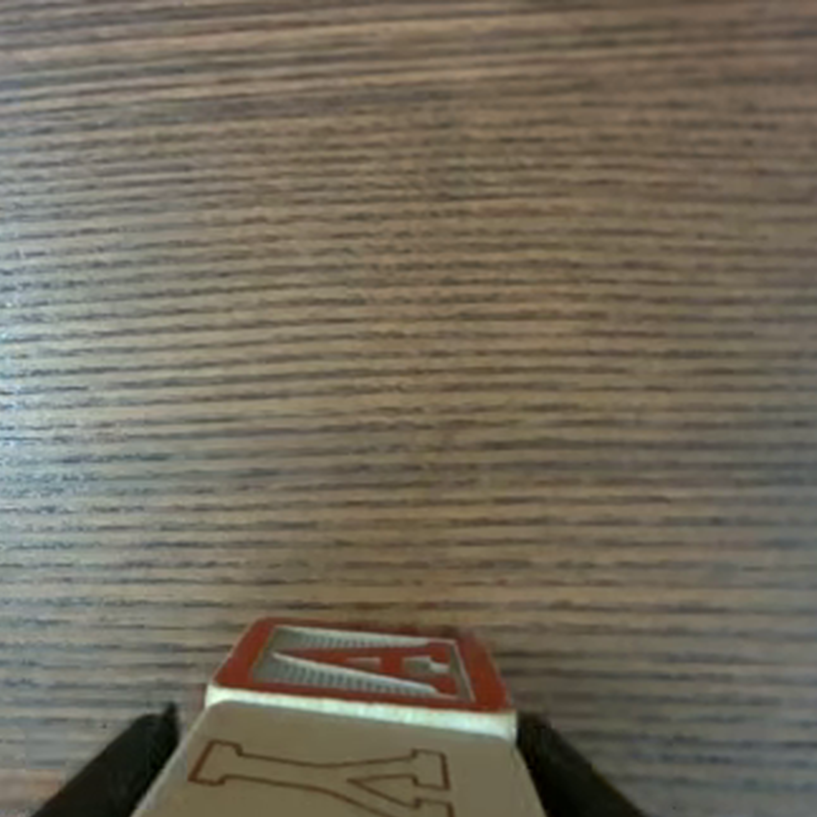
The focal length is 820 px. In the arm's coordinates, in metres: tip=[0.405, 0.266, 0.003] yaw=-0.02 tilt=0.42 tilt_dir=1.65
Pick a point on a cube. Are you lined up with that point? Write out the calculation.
Cube: at (355, 669)
Where the gripper would land: (345, 714)
Gap right in the picture ≈ 0.003 m
Gap up in the picture ≈ 0.012 m
Picture right, in the arm's axes = (cos(yaw), sin(yaw)) = (cos(-0.02), sin(-0.02)) = (1.000, -0.020)
Picture up, in the arm's axes = (-sin(yaw), cos(yaw)) = (0.020, 1.000)
Move = gap right * picture right + gap up * picture up = 0.003 * (1.000, -0.020) + 0.012 * (0.020, 1.000) = (0.003, 0.012) m
New position = tip + move = (0.405, 0.266) + (0.003, 0.012) = (0.408, 0.278) m
Distance to move = sqrt(0.003^2 + 0.012^2) = 0.012 m
Lined up (within 0.02 m)? 0.012 < 0.02, so yes
